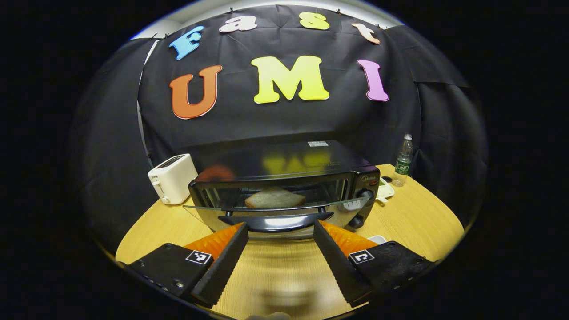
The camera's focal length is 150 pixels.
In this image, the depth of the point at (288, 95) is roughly 0.529 m.
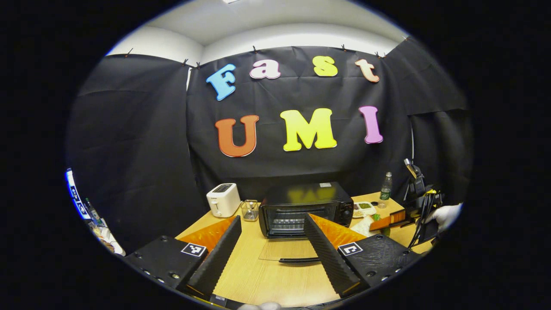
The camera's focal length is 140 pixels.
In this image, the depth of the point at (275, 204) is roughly 0.418 m.
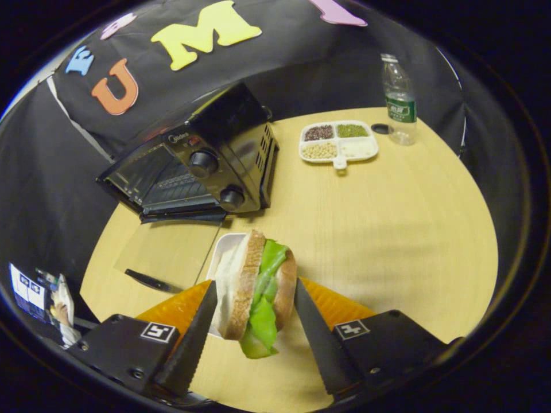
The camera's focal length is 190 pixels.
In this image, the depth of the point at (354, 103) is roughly 0.462 m.
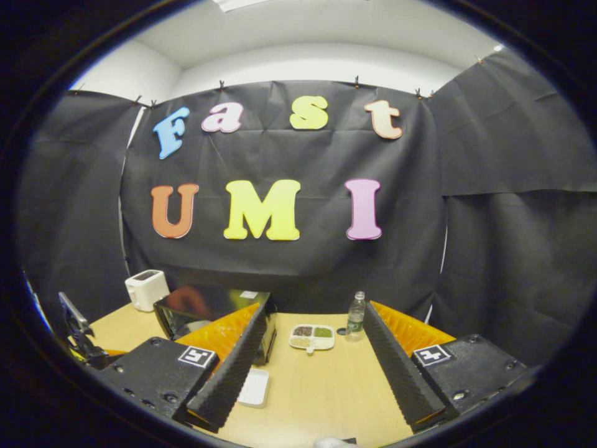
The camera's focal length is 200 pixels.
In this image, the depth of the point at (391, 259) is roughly 0.826 m.
